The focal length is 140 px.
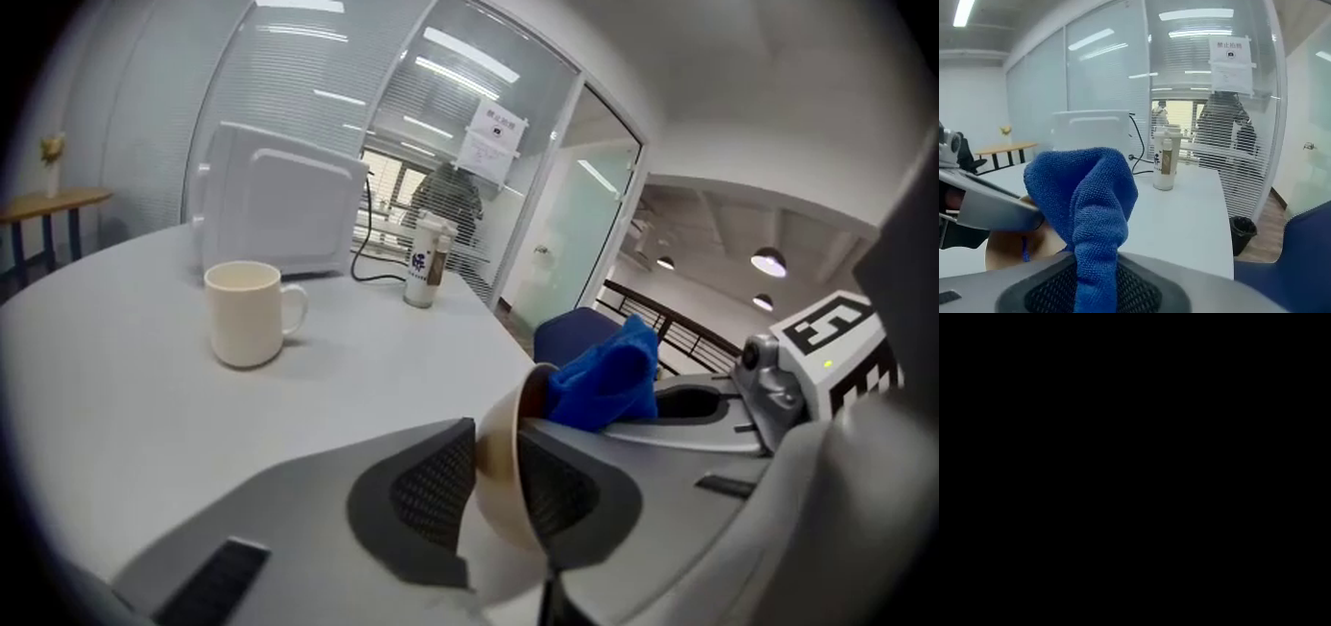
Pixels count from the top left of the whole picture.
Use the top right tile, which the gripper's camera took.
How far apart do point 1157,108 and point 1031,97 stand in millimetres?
2093

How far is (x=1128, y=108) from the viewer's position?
139.3 cm

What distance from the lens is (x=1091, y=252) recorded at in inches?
2.64

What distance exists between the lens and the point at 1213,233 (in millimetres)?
268

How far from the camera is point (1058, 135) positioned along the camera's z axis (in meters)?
0.495

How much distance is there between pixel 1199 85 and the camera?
3.694 ft

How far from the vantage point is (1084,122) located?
51.5cm

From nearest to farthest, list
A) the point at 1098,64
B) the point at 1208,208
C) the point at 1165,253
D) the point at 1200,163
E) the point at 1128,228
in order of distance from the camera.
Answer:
the point at 1165,253, the point at 1128,228, the point at 1208,208, the point at 1200,163, the point at 1098,64

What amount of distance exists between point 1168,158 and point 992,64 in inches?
163.33

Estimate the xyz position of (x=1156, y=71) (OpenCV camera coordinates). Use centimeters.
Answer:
(21.0, -73.3, 122.8)

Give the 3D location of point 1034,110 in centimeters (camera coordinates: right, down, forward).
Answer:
(-161.0, -82.7, 202.5)

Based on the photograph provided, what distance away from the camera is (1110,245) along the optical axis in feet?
0.240

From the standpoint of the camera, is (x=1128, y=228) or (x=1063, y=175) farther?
(x=1128, y=228)

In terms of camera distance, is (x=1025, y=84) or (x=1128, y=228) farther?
(x=1025, y=84)

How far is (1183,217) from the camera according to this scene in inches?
12.71

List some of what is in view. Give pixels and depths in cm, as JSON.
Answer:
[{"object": "blue cloth", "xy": [1083, 211], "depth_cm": 7.9}]

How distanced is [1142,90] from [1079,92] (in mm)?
768

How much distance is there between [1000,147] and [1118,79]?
5.858ft
